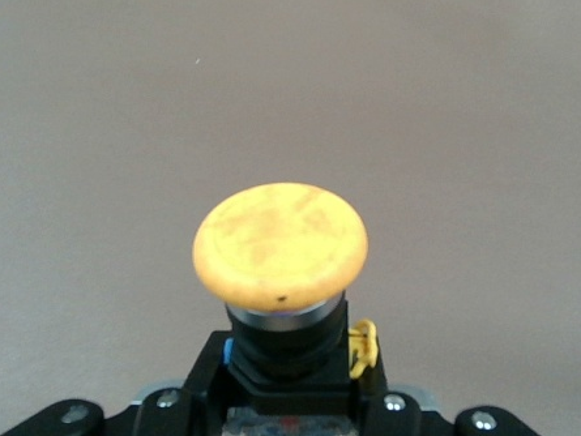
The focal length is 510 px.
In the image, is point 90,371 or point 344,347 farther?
point 90,371

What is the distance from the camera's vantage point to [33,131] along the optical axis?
36.0 cm

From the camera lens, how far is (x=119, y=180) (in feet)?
1.081

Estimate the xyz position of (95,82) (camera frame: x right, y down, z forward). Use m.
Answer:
(-0.149, -0.104, 0.393)

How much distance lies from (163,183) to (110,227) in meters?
0.043

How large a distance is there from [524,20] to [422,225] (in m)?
0.269

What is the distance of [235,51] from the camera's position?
16.36 inches

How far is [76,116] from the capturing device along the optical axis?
0.370 m

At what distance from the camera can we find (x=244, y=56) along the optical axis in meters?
0.411

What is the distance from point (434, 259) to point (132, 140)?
216 millimetres

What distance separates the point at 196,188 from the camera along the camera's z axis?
0.324 m

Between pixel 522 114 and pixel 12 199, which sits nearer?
pixel 12 199

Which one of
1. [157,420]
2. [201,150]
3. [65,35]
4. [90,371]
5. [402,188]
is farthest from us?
[65,35]

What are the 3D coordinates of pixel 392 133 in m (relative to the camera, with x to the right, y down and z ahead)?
(0.072, -0.060, 0.351)

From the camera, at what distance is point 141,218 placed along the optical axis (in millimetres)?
310

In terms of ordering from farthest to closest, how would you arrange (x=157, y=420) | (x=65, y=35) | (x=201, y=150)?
(x=65, y=35), (x=201, y=150), (x=157, y=420)

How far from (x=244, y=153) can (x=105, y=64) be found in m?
0.156

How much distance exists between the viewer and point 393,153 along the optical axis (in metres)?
0.339

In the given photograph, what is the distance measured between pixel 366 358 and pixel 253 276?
53 mm

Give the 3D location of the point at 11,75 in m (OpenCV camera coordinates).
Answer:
(-0.217, -0.112, 0.402)

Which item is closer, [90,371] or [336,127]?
[90,371]

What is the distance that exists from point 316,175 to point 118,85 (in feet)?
0.580

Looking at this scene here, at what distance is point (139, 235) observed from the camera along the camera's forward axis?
0.303 m
